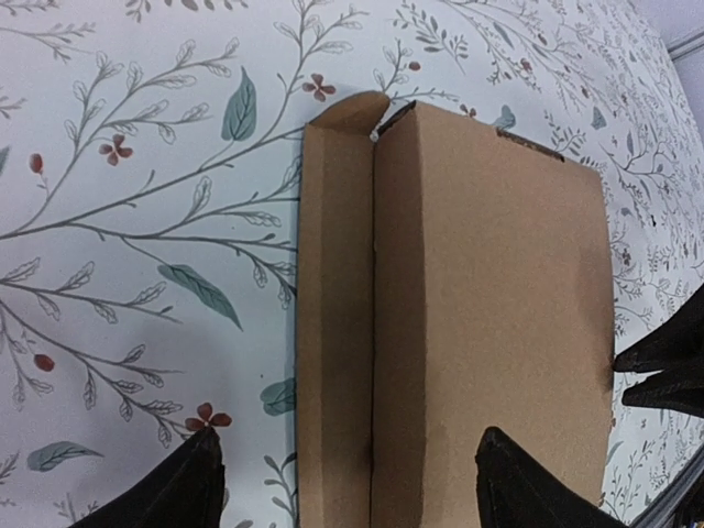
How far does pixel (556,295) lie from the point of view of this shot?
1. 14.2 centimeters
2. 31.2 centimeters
1
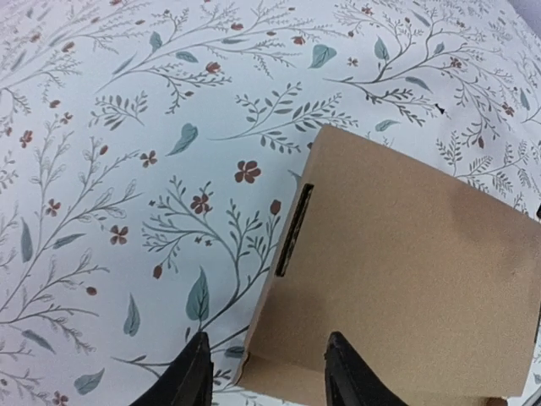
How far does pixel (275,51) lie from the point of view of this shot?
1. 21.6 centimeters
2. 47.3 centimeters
1
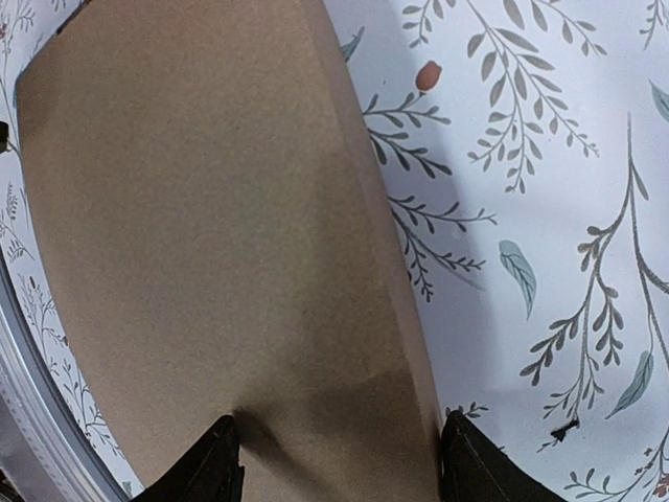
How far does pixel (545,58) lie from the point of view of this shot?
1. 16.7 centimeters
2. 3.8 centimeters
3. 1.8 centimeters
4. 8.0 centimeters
4
